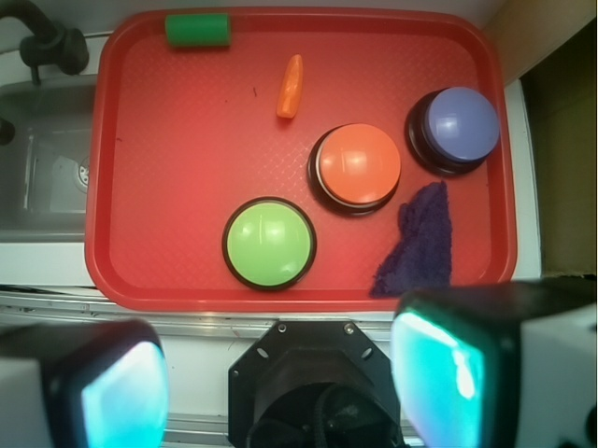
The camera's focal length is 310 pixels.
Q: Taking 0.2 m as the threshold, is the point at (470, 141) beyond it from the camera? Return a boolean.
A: true
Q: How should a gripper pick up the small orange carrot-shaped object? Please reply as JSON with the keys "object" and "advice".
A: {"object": "orange carrot-shaped object", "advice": "Close the fingers gently across its narrow width near the middle, then lift it straight up."}
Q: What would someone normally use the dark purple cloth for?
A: It is normally used for wiping or drying surfaces and dishes.
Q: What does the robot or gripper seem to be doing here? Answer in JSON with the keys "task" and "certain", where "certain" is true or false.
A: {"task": "hovering open over a tray of objects, perhaps about to press or pick one up", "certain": false}
